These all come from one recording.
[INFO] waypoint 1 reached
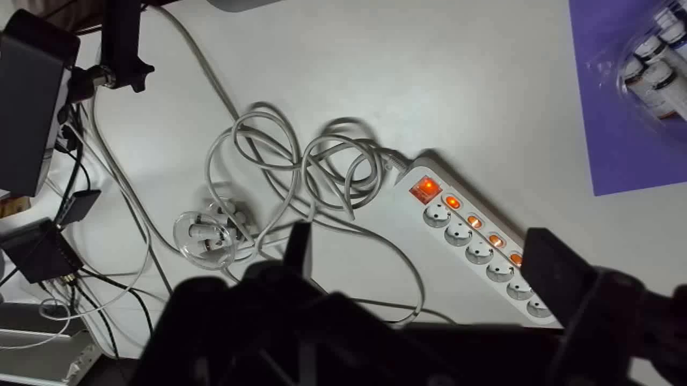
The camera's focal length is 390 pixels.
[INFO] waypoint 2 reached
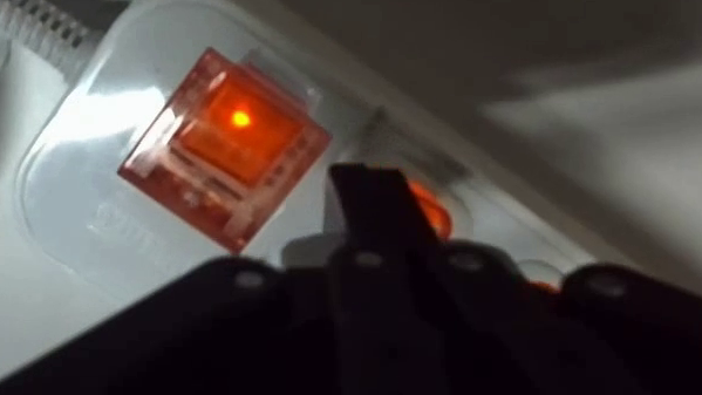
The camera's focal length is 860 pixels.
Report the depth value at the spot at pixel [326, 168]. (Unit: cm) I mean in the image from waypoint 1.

It's 61.7 centimetres away.

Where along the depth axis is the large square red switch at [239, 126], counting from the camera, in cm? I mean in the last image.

It's about 17.6 centimetres away.

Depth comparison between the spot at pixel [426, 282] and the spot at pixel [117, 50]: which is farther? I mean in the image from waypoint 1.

the spot at pixel [426, 282]

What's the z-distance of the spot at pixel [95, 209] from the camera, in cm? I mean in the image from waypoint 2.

About 18.2 centimetres.

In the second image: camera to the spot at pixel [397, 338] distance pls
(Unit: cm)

Depth: 10.4 centimetres.

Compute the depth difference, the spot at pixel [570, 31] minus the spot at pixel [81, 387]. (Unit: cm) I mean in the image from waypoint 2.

by 11.3 centimetres

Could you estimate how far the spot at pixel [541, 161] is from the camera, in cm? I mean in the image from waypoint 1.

Close to 52.5 centimetres.

